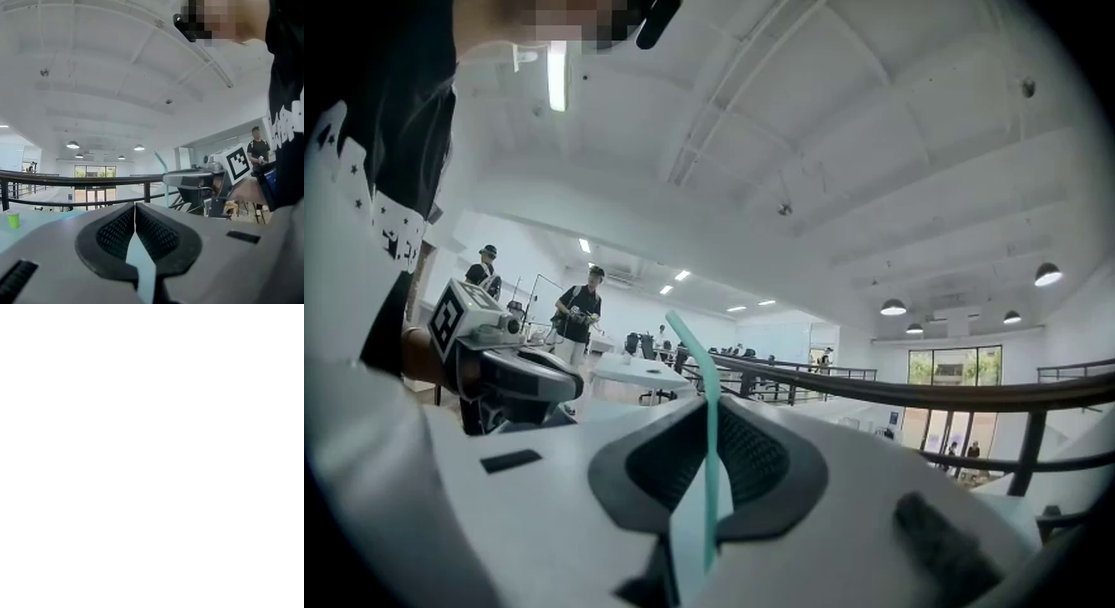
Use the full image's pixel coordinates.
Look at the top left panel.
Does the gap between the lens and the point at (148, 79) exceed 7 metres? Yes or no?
No.

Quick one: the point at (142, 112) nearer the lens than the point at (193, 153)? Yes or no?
Yes.

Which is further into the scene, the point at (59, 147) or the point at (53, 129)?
The point at (59, 147).

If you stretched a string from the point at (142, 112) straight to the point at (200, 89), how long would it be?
2.48 metres.

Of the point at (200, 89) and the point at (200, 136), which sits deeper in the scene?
The point at (200, 136).

